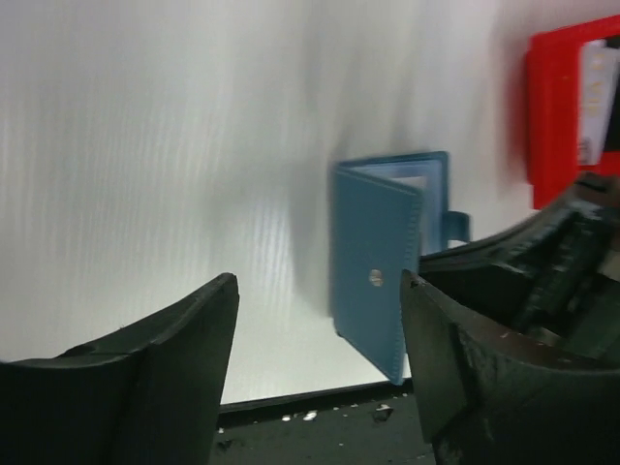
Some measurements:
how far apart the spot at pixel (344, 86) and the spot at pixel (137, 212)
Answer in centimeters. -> Looks like 13.3 cm.
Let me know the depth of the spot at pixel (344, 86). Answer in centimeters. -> Somewhere near 21.8 cm.
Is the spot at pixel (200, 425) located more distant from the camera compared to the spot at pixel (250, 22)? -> No.
